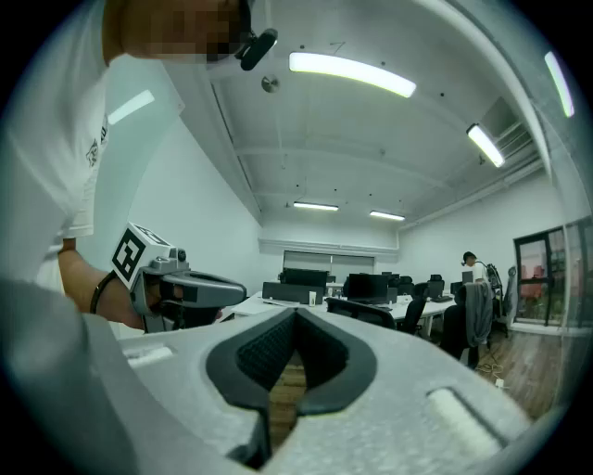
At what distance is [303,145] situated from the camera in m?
2.570

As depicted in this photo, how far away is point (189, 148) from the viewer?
127.5 centimetres

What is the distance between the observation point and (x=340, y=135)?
226.0cm

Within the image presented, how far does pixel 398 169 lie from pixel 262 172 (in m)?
3.376

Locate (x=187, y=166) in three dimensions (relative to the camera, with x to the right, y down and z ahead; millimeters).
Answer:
(-1346, -877, 1322)

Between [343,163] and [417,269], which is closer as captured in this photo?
[343,163]

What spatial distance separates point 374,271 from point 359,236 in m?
1.567

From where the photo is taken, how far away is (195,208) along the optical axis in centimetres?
159.7

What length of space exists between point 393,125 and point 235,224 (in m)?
3.710

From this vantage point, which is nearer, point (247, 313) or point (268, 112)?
point (247, 313)

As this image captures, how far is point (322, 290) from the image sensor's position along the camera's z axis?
6.290 feet

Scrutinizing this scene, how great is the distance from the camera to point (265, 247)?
5.143 metres

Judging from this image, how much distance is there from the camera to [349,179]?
3465 mm

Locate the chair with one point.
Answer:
[371, 314]

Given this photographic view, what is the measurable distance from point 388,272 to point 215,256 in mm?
5900

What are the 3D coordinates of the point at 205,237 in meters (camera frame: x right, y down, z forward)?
(-1.403, -0.023, 1.878)

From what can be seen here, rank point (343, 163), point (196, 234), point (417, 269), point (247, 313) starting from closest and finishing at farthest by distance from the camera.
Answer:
point (247, 313) < point (196, 234) < point (343, 163) < point (417, 269)

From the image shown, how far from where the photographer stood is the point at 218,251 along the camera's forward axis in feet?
7.430
